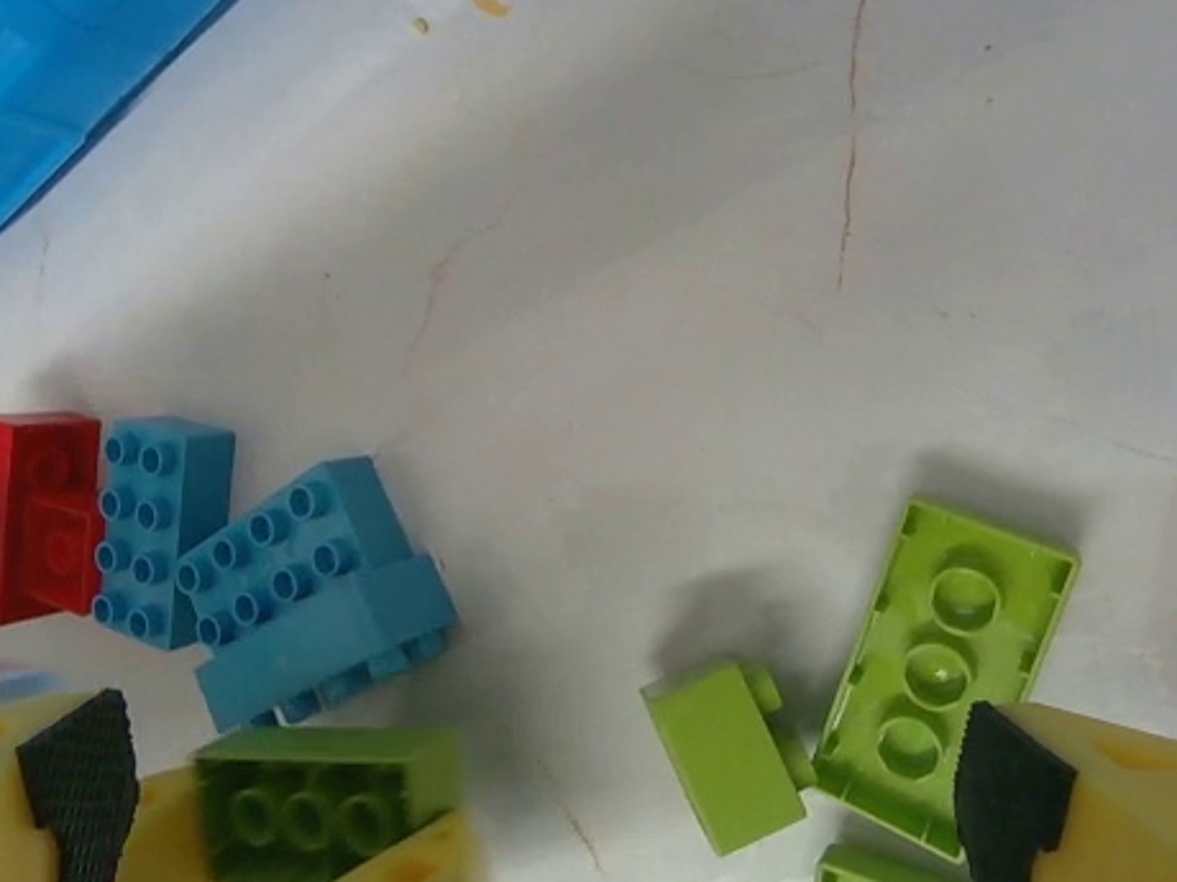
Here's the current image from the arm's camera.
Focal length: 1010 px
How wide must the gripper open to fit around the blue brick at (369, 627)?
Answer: 0.026 meters
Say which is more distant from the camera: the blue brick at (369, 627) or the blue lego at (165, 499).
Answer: the blue lego
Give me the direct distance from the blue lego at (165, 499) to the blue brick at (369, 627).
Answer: 0.085 meters
